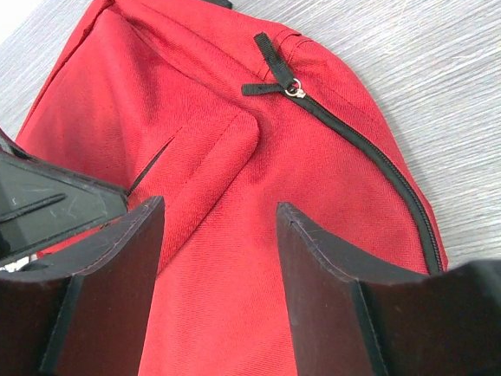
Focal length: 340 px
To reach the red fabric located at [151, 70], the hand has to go left.
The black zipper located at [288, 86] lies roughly 12.6 centimeters from the fingertips.
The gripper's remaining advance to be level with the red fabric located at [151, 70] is 15.0 centimeters.
